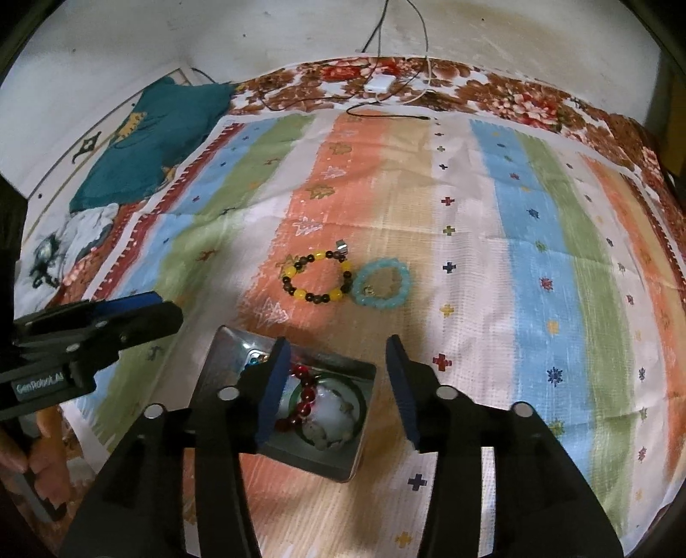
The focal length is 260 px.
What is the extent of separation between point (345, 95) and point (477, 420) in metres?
0.817

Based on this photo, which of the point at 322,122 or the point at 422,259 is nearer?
the point at 422,259

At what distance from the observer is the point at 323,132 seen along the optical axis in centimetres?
50.5

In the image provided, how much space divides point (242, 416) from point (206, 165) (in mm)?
630

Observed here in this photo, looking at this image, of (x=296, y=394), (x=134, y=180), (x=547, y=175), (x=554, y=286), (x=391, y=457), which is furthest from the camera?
(x=134, y=180)

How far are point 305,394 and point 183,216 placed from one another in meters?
0.397

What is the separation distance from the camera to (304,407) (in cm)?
21.9

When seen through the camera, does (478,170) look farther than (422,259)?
Yes

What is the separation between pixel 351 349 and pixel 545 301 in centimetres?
23.7

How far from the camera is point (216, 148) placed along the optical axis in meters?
0.568

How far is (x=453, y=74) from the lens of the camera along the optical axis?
581 mm

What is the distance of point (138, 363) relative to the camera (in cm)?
26.2

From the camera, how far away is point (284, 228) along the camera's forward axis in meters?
0.363

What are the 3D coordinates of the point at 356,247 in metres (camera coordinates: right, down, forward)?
(0.018, -0.042, 0.328)

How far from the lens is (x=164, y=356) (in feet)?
0.870

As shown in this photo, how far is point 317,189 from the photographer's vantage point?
1.263 ft

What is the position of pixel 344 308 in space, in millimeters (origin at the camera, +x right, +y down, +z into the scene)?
(3, 29, 282)
